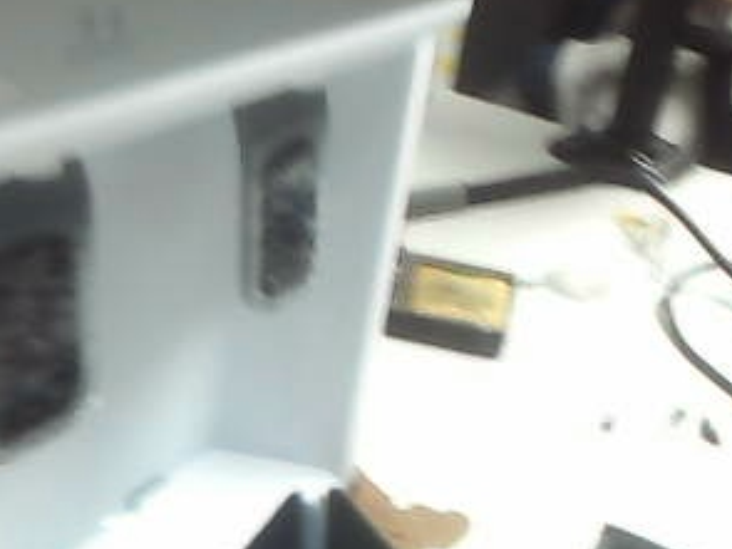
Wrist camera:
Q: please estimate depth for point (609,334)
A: It's about 24 inches away.
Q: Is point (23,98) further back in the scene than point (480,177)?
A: no
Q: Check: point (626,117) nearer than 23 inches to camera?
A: no
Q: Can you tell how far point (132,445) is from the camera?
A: Looks like 16 inches.
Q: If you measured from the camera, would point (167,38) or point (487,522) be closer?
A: Point (167,38) is nearer the lens.
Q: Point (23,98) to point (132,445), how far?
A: Roughly 8 inches.
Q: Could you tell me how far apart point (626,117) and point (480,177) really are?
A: They're about 5 inches apart.
